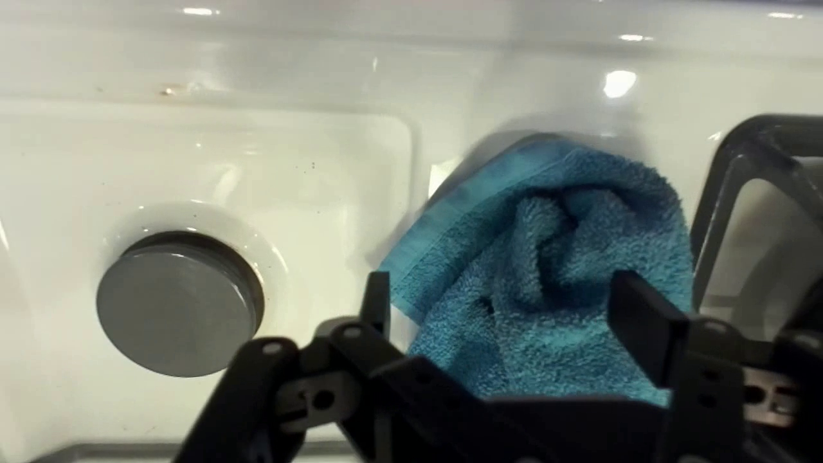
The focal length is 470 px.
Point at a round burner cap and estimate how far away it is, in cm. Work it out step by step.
Pixel: (178, 291)
Edge pixels: (130, 359), (228, 247)
Apparent size = √((228 - 130)² + (359 - 247)²) = 149 px
True size ≈ 8.3 cm
Distance from the camera = focal length · true size / apparent size = 470 · 8.3 / 149 = 26.2 cm
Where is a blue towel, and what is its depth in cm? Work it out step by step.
Pixel: (564, 214)
Edge pixels: (384, 260), (691, 272)
Apparent size = √((691 - 384)² + (272 - 260)²) = 307 px
True size ≈ 13.8 cm
Distance from the camera = focal length · true size / apparent size = 470 · 13.8 / 307 = 21.1 cm
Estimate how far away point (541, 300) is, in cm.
19.4
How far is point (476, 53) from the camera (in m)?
0.206
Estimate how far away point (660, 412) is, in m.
0.092
